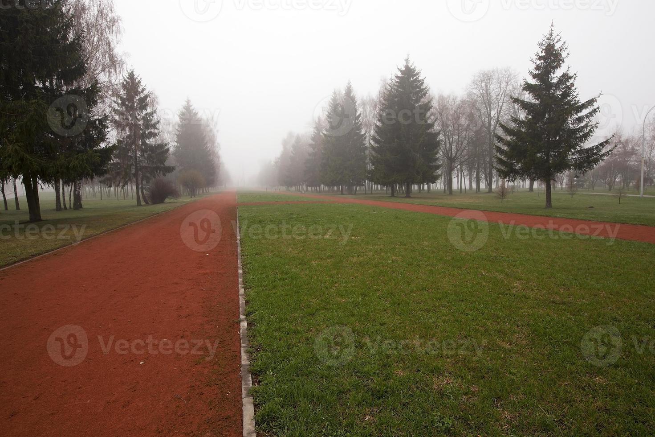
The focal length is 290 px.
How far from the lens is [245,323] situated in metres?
4.82

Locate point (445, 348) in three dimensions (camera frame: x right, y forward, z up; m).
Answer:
(1.59, 3.98, -1.75)

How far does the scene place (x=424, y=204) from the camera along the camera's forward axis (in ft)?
82.3

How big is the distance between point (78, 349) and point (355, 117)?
43736 millimetres

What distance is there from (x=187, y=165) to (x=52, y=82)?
113ft

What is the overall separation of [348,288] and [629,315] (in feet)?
15.3

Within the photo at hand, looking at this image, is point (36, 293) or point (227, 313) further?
point (36, 293)

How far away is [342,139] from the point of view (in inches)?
1738

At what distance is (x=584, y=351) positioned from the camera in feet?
12.7

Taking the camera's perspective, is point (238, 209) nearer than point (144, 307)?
No

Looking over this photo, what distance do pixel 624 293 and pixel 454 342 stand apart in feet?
13.8

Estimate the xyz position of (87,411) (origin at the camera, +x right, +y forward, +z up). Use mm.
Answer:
(-2520, 3090, -2027)

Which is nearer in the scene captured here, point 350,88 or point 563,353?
point 563,353

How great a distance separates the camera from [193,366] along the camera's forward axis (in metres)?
3.85

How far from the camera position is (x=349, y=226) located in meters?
13.1

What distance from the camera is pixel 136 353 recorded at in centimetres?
417

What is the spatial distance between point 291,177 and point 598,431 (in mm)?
61730

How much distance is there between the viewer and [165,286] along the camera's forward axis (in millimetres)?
6840

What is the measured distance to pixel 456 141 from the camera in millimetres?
43531

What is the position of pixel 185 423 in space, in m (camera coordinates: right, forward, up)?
(-1.41, 2.93, -2.04)

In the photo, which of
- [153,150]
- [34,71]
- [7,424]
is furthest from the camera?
[153,150]

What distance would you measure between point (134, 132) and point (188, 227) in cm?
2303

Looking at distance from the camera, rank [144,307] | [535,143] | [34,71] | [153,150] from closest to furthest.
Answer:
[144,307] → [34,71] → [535,143] → [153,150]
